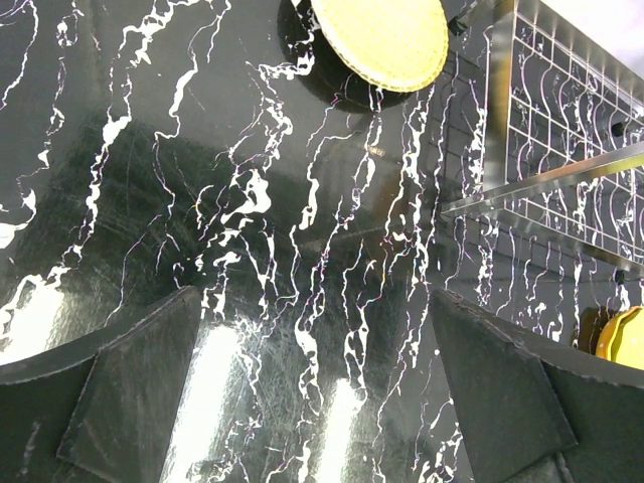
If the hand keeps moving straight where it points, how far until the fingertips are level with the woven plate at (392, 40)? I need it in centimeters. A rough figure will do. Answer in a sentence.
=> In the pointing direction, the distance still to close between the jaws and the woven plate at (392, 40) is 37 cm.
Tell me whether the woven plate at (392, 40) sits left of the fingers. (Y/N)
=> N.
